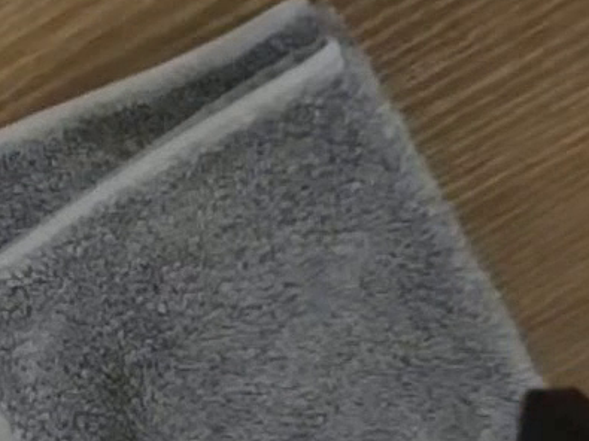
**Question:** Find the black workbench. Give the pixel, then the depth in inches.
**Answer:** I can't answer that: there isn't a black workbench in the photo.

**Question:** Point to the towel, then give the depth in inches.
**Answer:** 237,313, 11.6 inches

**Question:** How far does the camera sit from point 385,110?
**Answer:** 11.5 inches

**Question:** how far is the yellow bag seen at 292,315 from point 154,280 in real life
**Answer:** I can't spot any yellow bag.

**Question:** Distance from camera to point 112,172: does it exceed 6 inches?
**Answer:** yep

